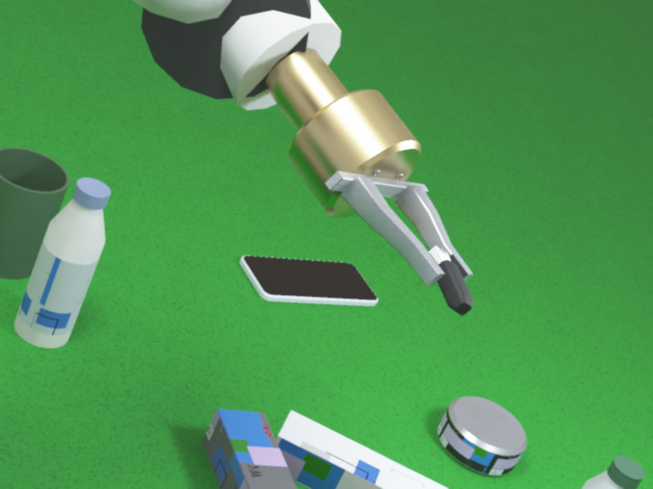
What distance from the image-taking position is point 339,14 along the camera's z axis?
229.6 centimetres

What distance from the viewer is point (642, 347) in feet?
5.61

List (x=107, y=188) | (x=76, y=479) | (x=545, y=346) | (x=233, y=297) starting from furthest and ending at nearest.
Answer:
(x=545, y=346) > (x=233, y=297) > (x=107, y=188) > (x=76, y=479)

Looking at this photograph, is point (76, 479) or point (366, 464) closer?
point (76, 479)

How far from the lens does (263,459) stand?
3.834ft

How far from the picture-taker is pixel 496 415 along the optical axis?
4.527 ft

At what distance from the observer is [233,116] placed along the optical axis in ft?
5.92

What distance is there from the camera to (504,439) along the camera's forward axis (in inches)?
53.07

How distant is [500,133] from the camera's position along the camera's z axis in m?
2.13

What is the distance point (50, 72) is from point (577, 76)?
1144mm

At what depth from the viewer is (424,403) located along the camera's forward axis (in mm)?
1414

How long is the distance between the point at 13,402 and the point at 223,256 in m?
0.39

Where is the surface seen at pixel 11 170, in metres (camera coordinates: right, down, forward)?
(-0.302, -0.071, 1.327)

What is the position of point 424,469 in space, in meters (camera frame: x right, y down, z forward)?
(0.093, 0.214, 1.317)

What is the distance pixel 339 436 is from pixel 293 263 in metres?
0.33

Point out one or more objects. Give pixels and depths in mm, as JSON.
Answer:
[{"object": "mug", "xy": [27, 207], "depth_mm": 1270}, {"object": "plug", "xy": [452, 284], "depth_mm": 829}]

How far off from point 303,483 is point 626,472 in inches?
11.17
